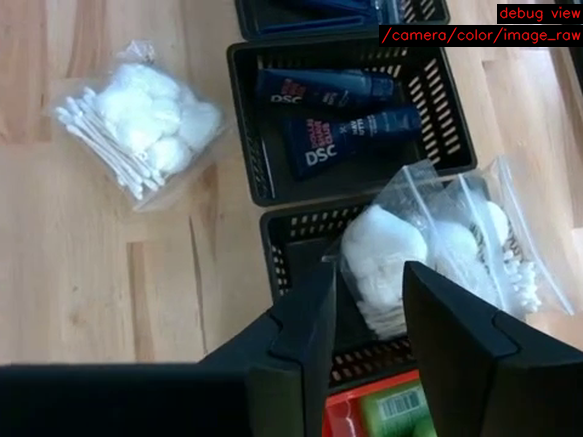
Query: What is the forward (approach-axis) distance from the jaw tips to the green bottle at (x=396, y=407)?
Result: 9.9 centimeters
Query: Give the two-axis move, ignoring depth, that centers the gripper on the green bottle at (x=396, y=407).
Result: Right by 2.7 centimeters, down by 14.7 centimeters
